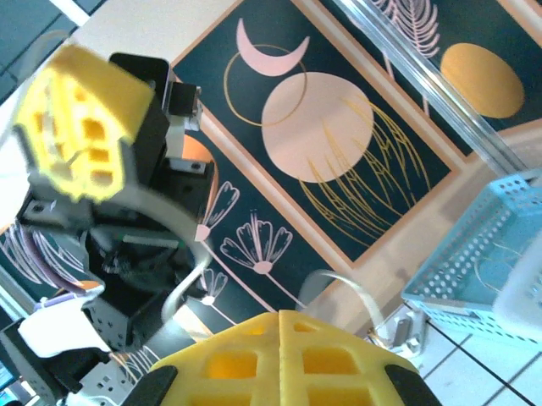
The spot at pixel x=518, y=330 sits 0.30 m from the camera.
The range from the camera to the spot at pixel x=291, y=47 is 0.76 m.
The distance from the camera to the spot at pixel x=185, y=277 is 0.30 m.
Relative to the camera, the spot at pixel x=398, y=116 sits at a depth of 0.76 m.
